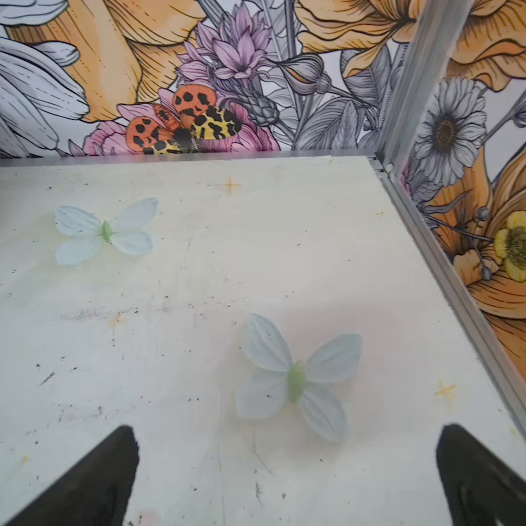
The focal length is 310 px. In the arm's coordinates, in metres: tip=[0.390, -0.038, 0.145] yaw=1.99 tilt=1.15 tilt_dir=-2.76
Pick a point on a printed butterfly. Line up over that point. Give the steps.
Printed butterfly: at (199, 121)
Spot straight below the gripper: (268, 492)
Offset right in the picture ≈ -0.105 m
Offset up in the picture ≈ 0.387 m
Picture right, in the arm's axes = (cos(yaw), sin(yaw)) = (cos(1.99), sin(1.99)) = (-0.407, 0.913)
Picture up, in the arm's axes = (-sin(yaw), cos(yaw)) = (-0.913, -0.407)
Move = offset right × picture right + offset up × picture up = -0.105 × (-0.407, 0.913) + 0.387 × (-0.913, -0.407) = (-0.311, -0.253) m
Goal = tip + move = (0.390, -0.038) + (-0.311, -0.253) = (0.079, -0.291) m
Distance to move = √((-0.311)² + (-0.253)²) = 0.401 m
Already lined up (within 0.02 m)? 0.401 ≥ 0.02, so no
